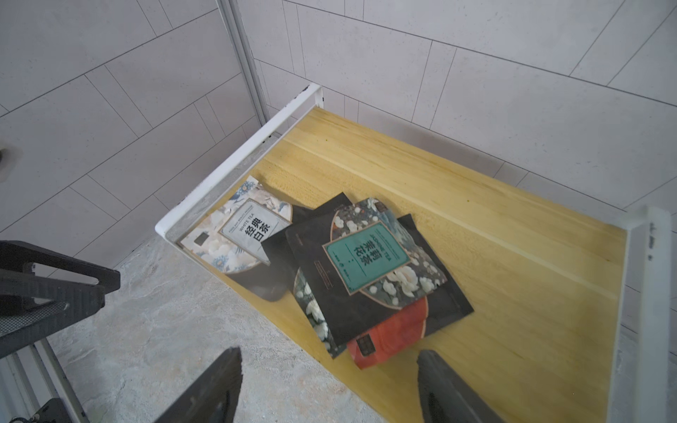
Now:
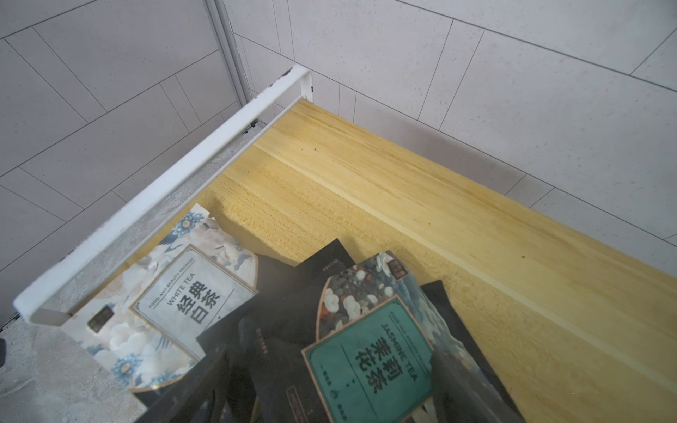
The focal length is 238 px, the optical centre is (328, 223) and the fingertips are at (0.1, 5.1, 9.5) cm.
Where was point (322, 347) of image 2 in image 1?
[334, 244]
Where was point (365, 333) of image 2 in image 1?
[359, 238]
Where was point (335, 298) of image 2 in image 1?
[341, 221]
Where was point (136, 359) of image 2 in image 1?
[225, 258]
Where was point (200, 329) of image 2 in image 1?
[261, 241]
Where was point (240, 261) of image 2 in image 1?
[281, 206]
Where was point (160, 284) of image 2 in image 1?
[234, 220]
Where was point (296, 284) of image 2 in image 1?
[317, 213]
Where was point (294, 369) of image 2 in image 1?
[318, 253]
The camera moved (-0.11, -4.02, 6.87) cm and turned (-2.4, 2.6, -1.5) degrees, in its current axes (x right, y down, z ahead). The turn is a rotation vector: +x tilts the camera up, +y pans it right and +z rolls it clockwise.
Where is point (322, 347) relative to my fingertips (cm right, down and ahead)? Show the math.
In image 1: (334, 244)
Lens distortion: small
Without the rotation = (334, 244) rotated by (2.4, -2.6, 1.5) degrees = (323, 234)
Disparity in y = 234 - 347 = -113 px
Pixels from centre = 234 - 223 = 11 px
Depth = (focal length * move down - pixels from centre * move ahead) / disparity = (238 * (-4.02) - 11 * 6.87) / (-113) = (-956.76 - 75.57) / (-113) = -1032.33 / (-113) = 9.1 cm
Right of the camera: about -0.2 cm
Down from the camera: about 4.4 cm
From the fingertips = (right, down, depth) - fingertips = (-0.2, 4.4, 9.1) - (0.1, 5.1, 9.5) = (-0.3, -0.7, -0.4) cm
Between the fingers? yes
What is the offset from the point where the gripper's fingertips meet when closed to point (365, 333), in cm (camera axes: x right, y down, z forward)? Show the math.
In image 1: (359, 238)
Lens distortion: small
Without the rotation = (359, 238) rotated by (2.4, -2.6, 1.5) degrees = (348, 229)
Disparity in y = 229 - 333 = -104 px
Pixels from centre = 229 - 223 = 6 px
Depth = (focal length * move down - pixels from centre * move ahead) / disparity = (238 * (-4.02) - 6 * 6.87) / (-104) = (-956.76 - 41.22) / (-104) = -997.98 / (-104) = 9.6 cm
Right of the camera: about 1.5 cm
Down from the camera: about 4.1 cm
From the fingertips = (right, down, depth) - fingertips = (1.5, 4.1, 9.6) - (0.1, 5.1, 9.5) = (1.4, -1.0, 0.1) cm
Between the fingers? maybe
